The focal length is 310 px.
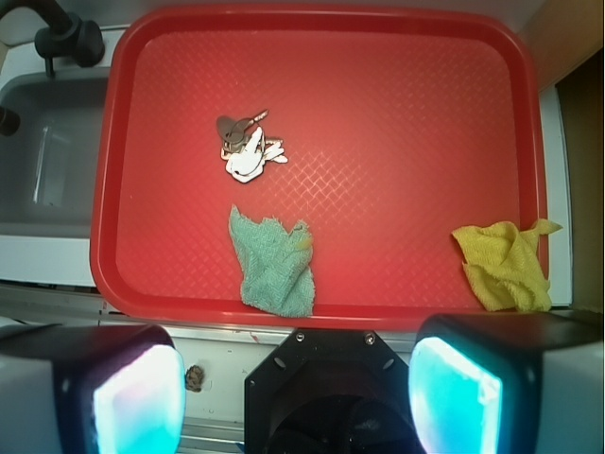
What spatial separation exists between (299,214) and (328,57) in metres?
0.15

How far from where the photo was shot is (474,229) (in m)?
0.27

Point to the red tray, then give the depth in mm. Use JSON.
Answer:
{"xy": [406, 113], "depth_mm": 288}

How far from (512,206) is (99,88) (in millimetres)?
445

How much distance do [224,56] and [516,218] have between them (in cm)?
31.6

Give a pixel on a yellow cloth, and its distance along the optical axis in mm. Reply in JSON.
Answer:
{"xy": [504, 265], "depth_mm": 261}

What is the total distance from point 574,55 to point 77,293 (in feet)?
1.73

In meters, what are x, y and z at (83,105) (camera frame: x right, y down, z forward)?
(-0.231, -0.143, 0.338)

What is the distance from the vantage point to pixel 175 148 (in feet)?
0.94

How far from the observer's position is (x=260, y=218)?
28.1 cm

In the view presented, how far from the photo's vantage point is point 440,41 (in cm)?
29.4

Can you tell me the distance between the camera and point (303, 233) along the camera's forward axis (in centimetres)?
26.9

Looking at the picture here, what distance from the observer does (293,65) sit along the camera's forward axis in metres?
0.29

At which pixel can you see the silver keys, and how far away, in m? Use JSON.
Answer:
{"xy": [248, 150], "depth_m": 0.286}

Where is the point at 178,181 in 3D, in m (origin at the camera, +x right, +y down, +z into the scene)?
(-0.100, -0.046, 0.285)

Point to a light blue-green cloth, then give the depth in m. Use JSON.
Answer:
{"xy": [274, 263], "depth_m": 0.262}

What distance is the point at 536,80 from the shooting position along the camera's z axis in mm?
277

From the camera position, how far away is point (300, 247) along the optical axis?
264mm
